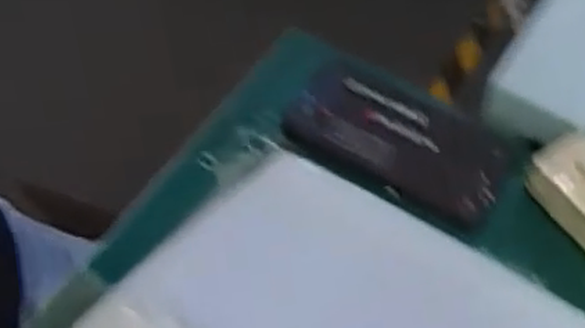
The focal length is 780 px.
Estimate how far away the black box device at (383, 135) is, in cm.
55.1
